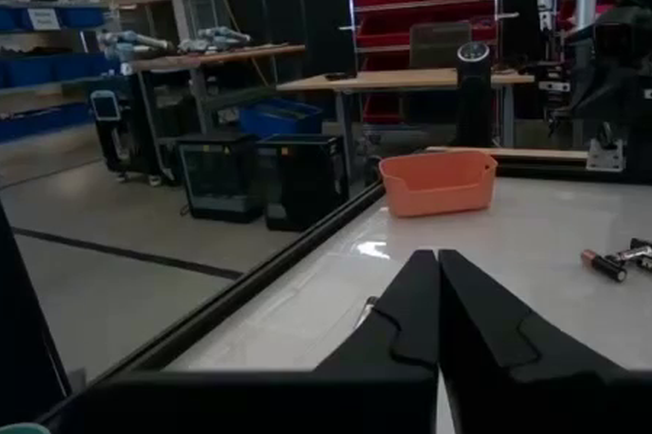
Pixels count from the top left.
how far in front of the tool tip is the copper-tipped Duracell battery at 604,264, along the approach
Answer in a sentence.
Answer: Measured along the approach axis, the fingertips are short of the copper-tipped Duracell battery at 604,264 by 30.1cm.
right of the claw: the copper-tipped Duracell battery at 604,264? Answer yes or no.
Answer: Yes
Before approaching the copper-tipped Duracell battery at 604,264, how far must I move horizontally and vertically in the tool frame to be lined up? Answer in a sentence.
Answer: The sideways and vertical offset from the gripper's axis to the copper-tipped Duracell battery at 604,264 is 19.5cm right and 16.5cm down.
